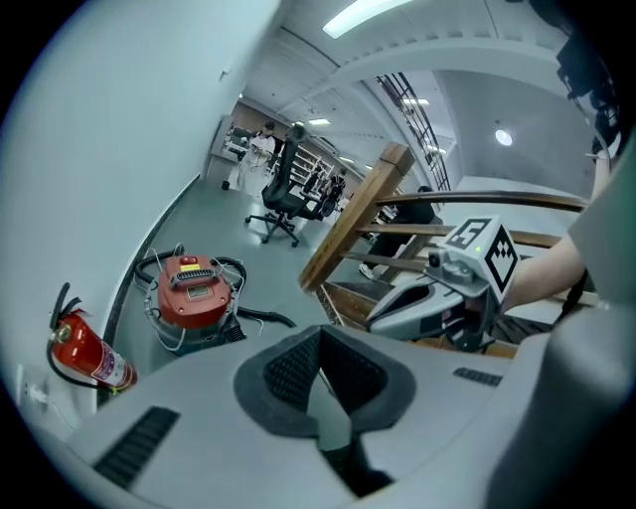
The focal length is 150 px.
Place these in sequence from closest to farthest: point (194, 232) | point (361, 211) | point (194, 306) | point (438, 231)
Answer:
1. point (194, 306)
2. point (438, 231)
3. point (361, 211)
4. point (194, 232)

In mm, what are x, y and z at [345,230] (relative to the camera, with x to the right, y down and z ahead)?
(189, -158, 1008)

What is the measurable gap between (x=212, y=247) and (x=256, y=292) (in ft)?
1.76

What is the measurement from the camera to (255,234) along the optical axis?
1556mm

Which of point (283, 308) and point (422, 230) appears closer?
point (422, 230)

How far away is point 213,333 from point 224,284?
0.16m

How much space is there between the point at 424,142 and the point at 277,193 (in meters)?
4.49

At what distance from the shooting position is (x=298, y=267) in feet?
4.91

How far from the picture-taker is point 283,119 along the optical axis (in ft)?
14.73

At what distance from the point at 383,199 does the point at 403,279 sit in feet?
5.34

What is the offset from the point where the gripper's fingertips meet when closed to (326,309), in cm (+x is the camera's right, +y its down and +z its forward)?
(6.4, 41.5, 108.5)

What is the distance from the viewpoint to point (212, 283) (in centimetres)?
39.9

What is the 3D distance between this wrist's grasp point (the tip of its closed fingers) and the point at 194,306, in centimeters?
39.7

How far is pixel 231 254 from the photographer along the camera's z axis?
1.12m

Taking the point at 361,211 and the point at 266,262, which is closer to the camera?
the point at 361,211

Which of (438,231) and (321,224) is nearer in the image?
(438,231)

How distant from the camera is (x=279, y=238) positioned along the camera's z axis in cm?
177.3

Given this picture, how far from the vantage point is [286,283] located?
1.23 m

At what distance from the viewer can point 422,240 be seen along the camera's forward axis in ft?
5.90

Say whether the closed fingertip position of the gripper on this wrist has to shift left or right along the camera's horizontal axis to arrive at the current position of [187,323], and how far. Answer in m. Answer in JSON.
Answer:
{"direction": "left", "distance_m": 0.349}

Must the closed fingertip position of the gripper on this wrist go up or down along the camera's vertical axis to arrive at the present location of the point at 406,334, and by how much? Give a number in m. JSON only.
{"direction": "down", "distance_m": 0.027}

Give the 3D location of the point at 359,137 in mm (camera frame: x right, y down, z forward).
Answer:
(1225, -3414, 3710)

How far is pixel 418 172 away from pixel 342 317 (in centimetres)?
433.8

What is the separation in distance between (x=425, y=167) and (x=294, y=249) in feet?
13.84

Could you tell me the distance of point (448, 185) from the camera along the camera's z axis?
414.7 cm

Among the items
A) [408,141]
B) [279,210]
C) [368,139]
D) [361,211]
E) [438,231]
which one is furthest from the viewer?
[368,139]

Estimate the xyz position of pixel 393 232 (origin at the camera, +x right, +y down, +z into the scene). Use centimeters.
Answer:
(42.2, -11.8, 78.6)
